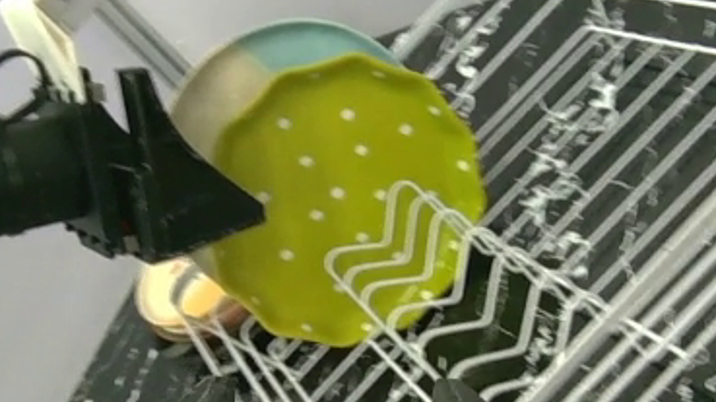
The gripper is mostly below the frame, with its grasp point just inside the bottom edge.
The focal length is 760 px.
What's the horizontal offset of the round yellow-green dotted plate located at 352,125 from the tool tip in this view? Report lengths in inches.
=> 0.4 to the right
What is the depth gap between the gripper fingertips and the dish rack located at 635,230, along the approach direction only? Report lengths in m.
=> 0.261
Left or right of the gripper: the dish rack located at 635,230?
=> right
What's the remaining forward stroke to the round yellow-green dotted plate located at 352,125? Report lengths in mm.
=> 323
